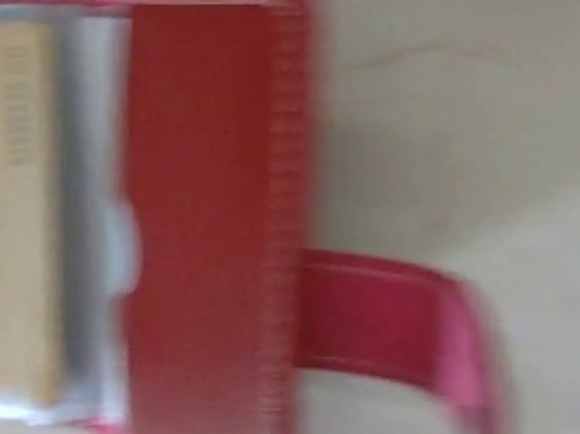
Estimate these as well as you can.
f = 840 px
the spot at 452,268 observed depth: 17.4 centimeters
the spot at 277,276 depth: 14.7 centimeters
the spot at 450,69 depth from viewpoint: 16.5 centimeters
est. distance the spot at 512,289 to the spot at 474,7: 5.5 centimeters
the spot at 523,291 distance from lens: 17.2 centimeters
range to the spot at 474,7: 16.1 centimeters
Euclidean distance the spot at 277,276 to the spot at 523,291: 5.4 centimeters
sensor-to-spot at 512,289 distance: 17.2 centimeters
